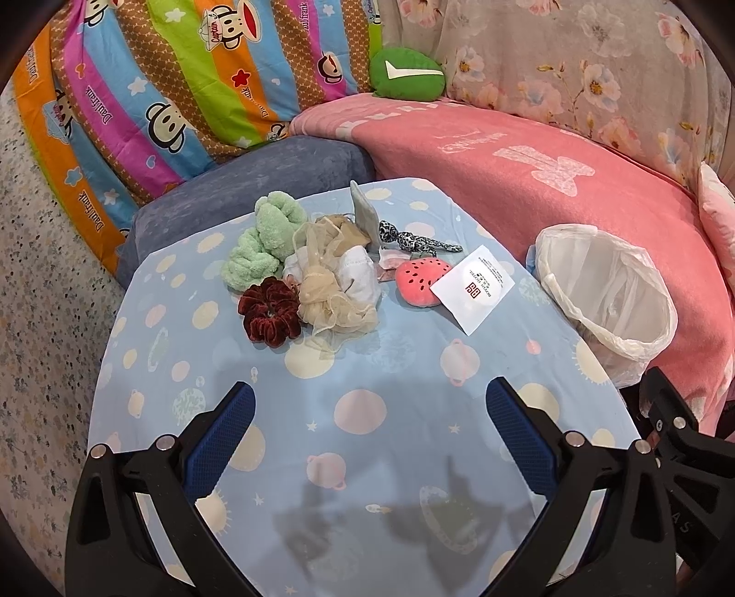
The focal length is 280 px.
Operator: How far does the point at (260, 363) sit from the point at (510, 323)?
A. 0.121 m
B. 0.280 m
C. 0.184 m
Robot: B
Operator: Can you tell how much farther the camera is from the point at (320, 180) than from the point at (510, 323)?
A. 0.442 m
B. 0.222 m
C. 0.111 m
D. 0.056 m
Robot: A
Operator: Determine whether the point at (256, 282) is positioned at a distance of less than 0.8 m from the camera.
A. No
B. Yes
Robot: B
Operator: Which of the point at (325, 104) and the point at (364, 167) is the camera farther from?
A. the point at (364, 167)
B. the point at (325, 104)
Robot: B
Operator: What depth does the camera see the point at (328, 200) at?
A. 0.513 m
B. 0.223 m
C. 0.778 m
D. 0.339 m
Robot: A
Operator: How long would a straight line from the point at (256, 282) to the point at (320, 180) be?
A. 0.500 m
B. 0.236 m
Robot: A
